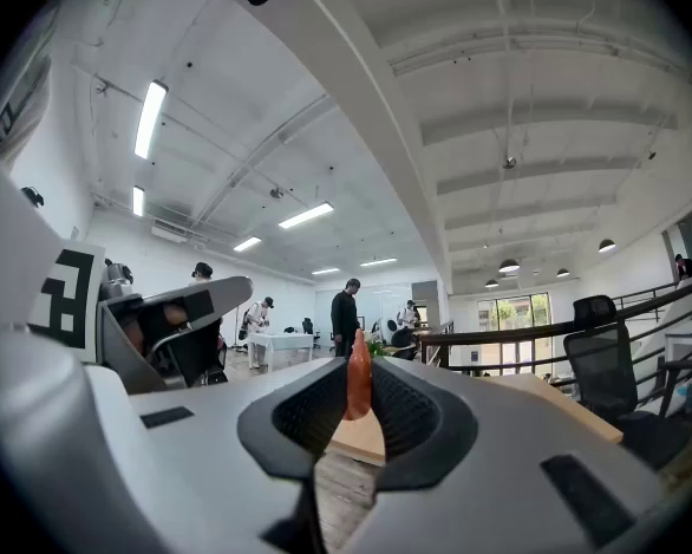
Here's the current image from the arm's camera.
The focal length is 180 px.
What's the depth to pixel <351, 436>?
0.51m
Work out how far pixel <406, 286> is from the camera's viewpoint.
6.10m
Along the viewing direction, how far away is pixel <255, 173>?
2.94m
